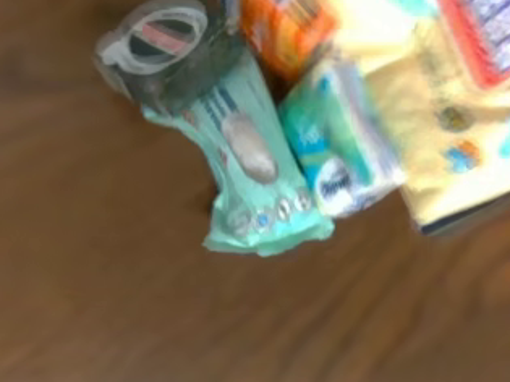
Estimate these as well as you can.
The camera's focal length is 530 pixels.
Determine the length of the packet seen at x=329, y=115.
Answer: approximately 74 mm
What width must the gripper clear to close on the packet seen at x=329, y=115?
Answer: approximately 45 mm
